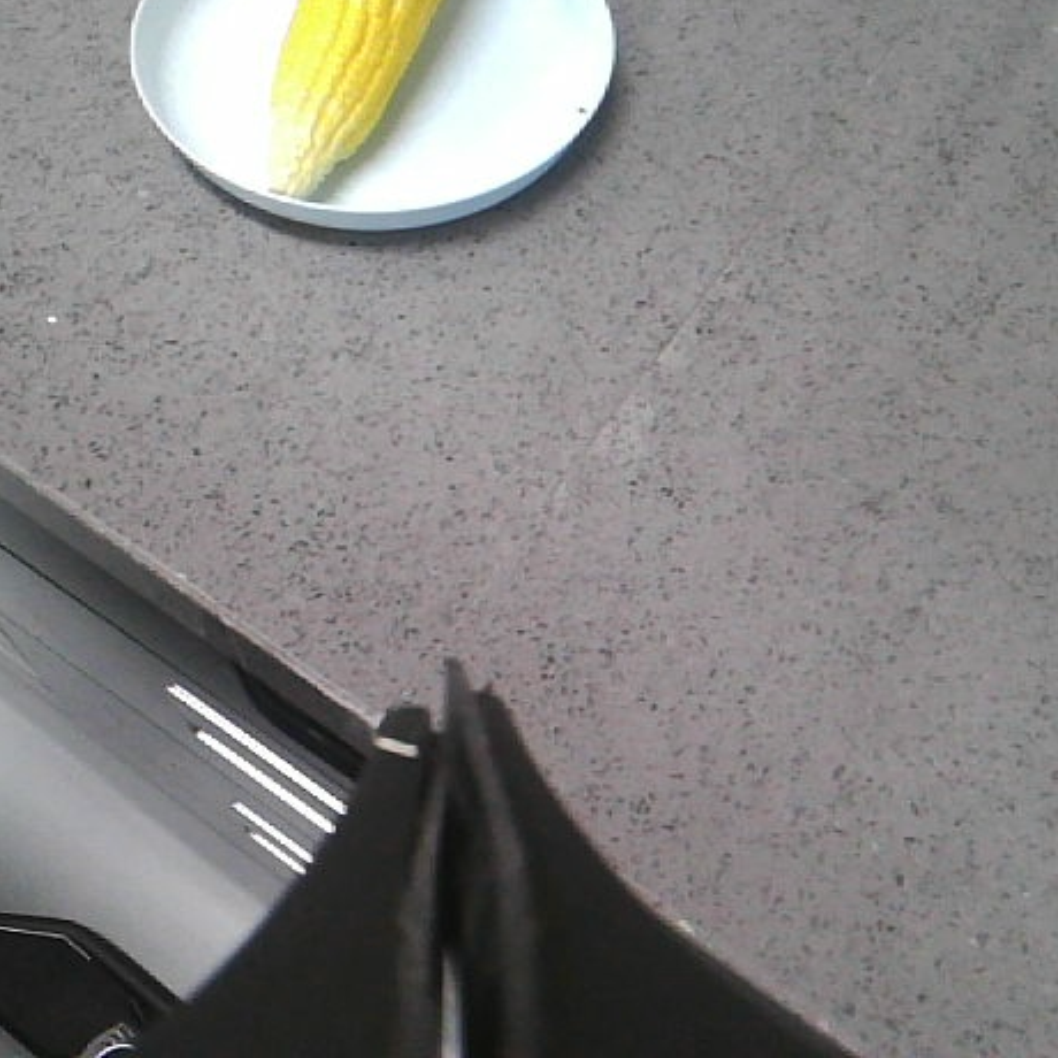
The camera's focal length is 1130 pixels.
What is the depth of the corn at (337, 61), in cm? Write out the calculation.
True span ≈ 4.4 cm
Endpoints: (283, 41), (399, 85)
Apparent span = √((399 − 283)² + (85 − 41)²) = 124 px
Depth = focal length × true span ÷ apparent span = 1130 × 4.4 ÷ 124 = 40.1 cm
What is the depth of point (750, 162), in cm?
43.4
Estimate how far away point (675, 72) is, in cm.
45.8
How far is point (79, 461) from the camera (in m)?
0.363
